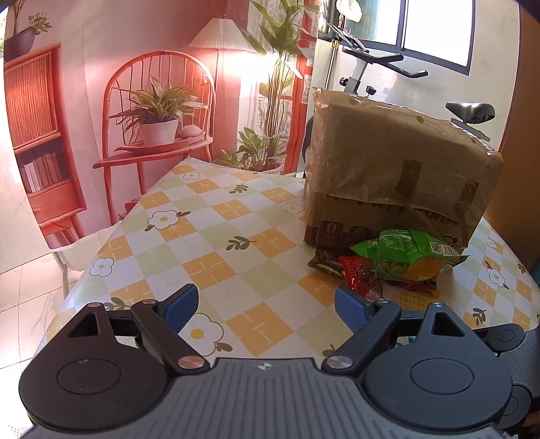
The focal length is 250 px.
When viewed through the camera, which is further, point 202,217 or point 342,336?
point 202,217

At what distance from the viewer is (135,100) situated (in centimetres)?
65.6

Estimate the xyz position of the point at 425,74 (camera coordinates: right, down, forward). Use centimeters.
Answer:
(83.8, -81.6, 93.8)

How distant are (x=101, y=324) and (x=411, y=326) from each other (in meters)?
0.12

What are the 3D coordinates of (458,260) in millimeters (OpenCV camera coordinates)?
(245, 40, 251)

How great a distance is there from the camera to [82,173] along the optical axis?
0.66m

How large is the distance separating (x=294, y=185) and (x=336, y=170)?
0.829ft

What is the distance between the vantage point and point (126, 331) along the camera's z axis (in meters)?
0.08

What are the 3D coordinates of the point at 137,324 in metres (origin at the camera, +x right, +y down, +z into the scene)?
(-0.047, 0.035, 0.079)

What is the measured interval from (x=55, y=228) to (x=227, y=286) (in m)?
0.79

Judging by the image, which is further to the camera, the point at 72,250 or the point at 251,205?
the point at 72,250

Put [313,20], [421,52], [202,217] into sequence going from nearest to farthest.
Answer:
[202,217] < [313,20] < [421,52]

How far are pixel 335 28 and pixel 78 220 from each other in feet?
4.98

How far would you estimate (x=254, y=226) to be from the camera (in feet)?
1.39

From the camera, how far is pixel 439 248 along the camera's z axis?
9.93 inches

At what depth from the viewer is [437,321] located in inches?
3.04

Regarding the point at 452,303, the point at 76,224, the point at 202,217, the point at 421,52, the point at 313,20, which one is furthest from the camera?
the point at 421,52

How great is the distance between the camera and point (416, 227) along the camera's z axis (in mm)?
333

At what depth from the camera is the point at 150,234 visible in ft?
1.25

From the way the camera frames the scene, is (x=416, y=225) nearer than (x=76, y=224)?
Yes

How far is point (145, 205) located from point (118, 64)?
20.43 inches

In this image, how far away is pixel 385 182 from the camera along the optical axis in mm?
301

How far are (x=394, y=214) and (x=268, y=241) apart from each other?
7.70 inches
